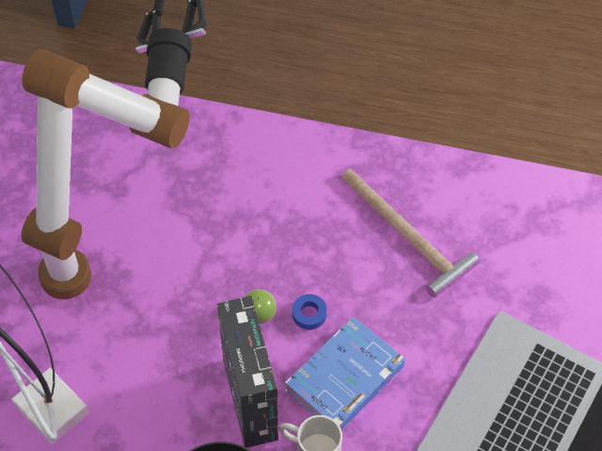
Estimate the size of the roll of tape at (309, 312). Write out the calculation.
Real span ~ 6.5 cm
Opposite edges: (309, 294), (309, 329)
Span in the image = 329 - 294 = 35 px
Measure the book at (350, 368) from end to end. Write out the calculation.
Real span ~ 17.7 cm
Opposite edges: (309, 411), (380, 338)
Span in the image = sqrt((380 - 309)**2 + (411 - 338)**2) = 102 px
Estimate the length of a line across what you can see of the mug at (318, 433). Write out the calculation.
Real span ~ 10.3 cm
Opposite edges: (280, 433), (341, 433)
Span in the image = 341 - 280 = 61 px
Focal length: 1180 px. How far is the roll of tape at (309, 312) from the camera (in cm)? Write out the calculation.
Depth = focal length * real span / span in the image = 1180 * 6.5 / 35 = 219.1 cm
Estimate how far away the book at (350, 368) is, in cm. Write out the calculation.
Depth = focal length * real span / span in the image = 1180 * 17.7 / 102 = 204.8 cm
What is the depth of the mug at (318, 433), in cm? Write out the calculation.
Depth = focal length * real span / span in the image = 1180 * 10.3 / 61 = 199.2 cm
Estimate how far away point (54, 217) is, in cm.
194.3
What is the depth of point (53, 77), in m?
1.765
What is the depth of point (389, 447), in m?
1.960
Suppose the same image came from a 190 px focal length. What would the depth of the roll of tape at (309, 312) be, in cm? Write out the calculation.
Depth = focal length * real span / span in the image = 190 * 6.5 / 35 = 35.3 cm
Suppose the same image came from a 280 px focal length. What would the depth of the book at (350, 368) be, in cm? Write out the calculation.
Depth = focal length * real span / span in the image = 280 * 17.7 / 102 = 48.6 cm
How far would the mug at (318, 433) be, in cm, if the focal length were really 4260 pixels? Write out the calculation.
Depth = focal length * real span / span in the image = 4260 * 10.3 / 61 = 719.3 cm
